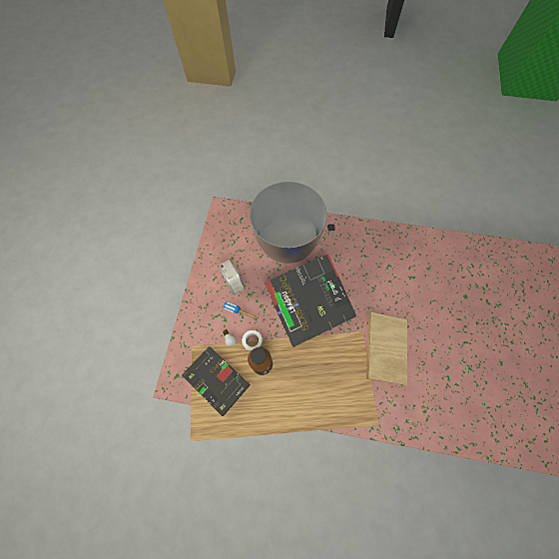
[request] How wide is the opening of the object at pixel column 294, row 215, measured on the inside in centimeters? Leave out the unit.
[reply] 18.2
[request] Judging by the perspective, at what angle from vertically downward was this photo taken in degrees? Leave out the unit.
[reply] 21
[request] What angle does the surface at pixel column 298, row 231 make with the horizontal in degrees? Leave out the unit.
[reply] 0
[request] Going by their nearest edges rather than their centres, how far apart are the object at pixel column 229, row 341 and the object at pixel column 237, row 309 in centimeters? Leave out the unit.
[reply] 4.4
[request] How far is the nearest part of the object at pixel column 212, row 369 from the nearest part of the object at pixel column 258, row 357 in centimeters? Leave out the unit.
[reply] 2.8
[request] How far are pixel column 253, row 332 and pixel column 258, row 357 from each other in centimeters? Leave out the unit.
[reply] 13.6
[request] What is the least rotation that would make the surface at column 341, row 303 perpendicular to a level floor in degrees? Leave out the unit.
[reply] 71
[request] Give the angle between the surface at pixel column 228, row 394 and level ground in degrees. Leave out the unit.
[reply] 0
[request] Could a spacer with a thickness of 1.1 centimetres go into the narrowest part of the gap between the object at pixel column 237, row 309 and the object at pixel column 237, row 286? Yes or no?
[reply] Yes.
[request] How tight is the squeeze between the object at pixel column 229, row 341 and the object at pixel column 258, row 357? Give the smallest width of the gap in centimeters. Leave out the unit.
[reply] 5.4
